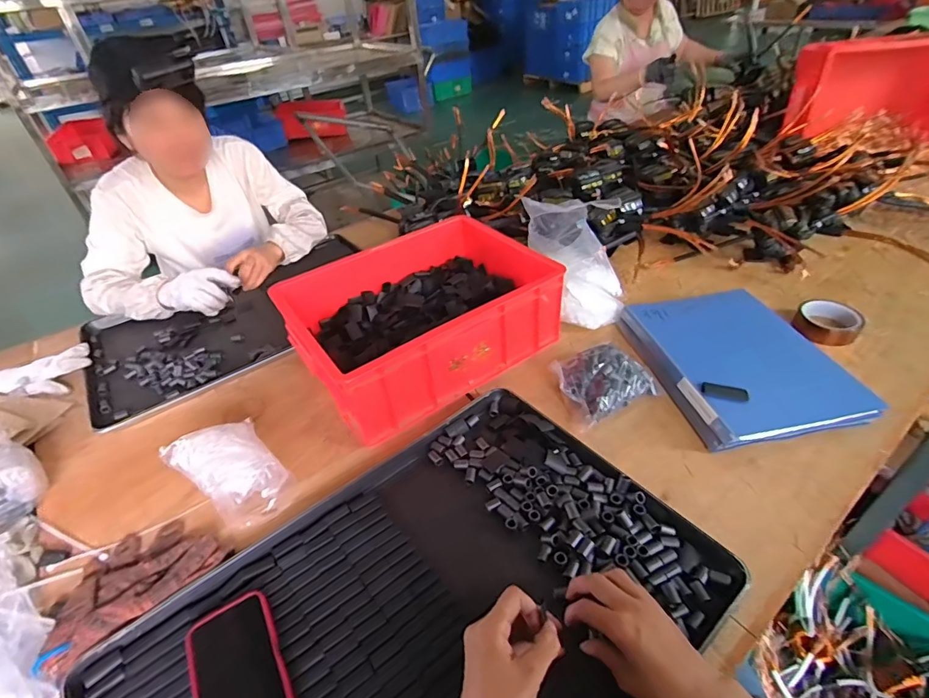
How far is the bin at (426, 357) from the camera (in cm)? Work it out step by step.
Edges: (331, 397), (561, 264)
Real size ≈ 46.2 cm
Size in the image = √((561 − 331)² + (397 − 264)²) = 266 px
Focal length ≈ 470 px
Depth = focal length × real size ÷ size in the image = 470 × 46.2 ÷ 266 = 81.6 cm
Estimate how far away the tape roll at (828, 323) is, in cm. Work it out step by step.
Edges: (791, 322), (865, 322)
Real size ≈ 12.7 cm
Size in the image = 865 − 791 = 74 px
Depth = focal length × real size ÷ size in the image = 470 × 12.7 ÷ 74 = 80.7 cm
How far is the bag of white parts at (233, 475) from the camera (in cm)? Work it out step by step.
Edges: (195, 431), (263, 522)
Real size ≈ 15.5 cm
Size in the image = √((263 − 195)² + (522 − 431)²) = 114 px
Depth = focal length × real size ÷ size in the image = 470 × 15.5 ÷ 114 = 63.9 cm
